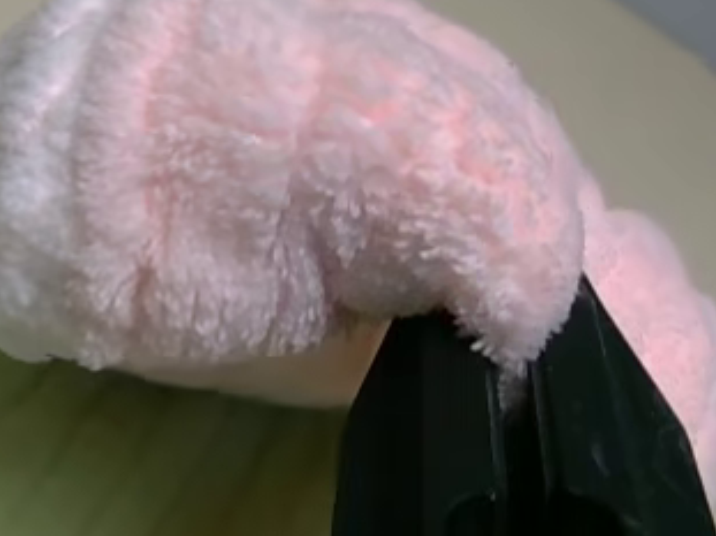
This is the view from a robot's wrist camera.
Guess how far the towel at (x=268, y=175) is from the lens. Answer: 10cm
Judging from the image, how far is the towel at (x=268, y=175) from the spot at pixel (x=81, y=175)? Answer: 2cm
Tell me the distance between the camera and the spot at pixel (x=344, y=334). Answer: 10cm
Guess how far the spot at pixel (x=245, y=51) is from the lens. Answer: 10cm
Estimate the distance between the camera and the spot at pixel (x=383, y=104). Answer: 10cm
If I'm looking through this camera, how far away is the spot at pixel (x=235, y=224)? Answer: 10cm
